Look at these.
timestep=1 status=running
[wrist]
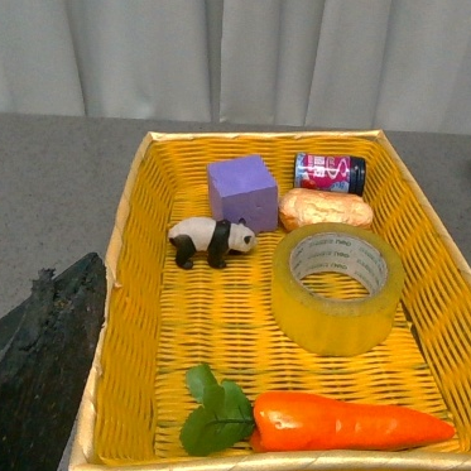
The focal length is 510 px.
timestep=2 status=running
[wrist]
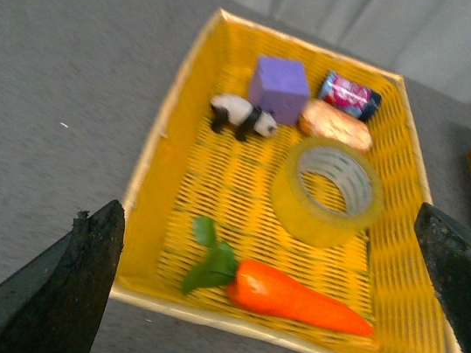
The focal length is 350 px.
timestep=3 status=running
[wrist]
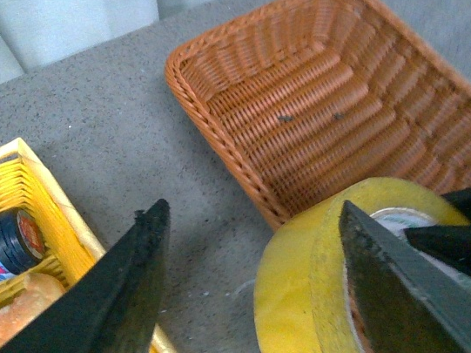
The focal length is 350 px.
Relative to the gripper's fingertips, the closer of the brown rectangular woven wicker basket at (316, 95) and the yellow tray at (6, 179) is the yellow tray.
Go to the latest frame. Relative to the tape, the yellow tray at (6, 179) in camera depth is farther.
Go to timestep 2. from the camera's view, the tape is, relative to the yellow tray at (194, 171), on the right.
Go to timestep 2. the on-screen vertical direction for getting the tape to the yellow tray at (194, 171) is up
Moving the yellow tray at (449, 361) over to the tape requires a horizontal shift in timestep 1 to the left.
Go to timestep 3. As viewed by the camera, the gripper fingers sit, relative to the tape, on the left.
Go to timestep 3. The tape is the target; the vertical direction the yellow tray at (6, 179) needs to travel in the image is down.
